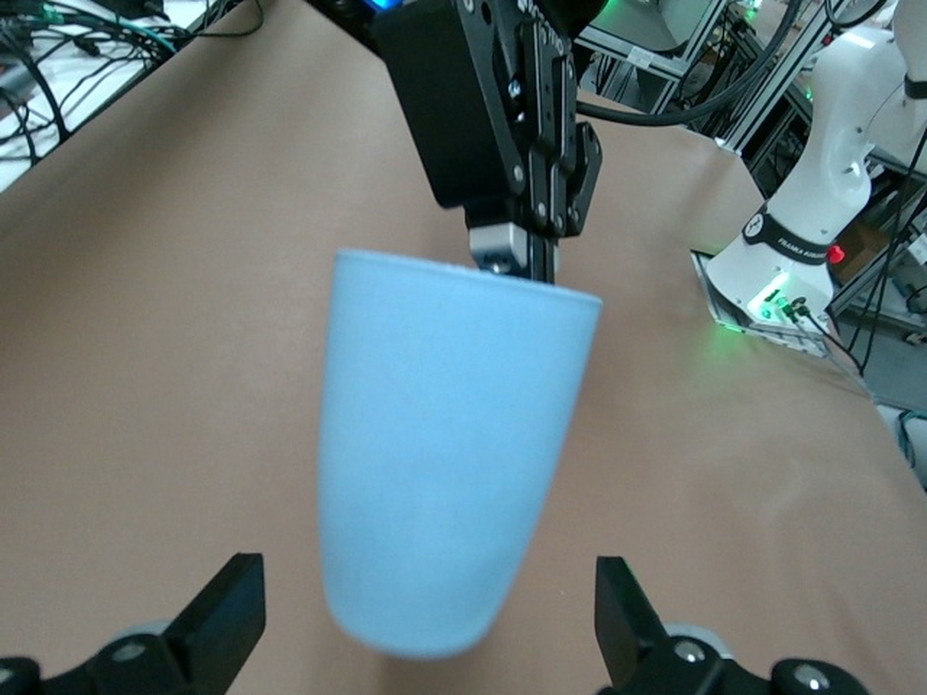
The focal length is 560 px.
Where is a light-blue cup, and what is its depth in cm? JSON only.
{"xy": [455, 365], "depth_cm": 20.2}
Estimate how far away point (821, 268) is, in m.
0.87
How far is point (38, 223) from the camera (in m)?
0.58
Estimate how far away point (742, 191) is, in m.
1.27
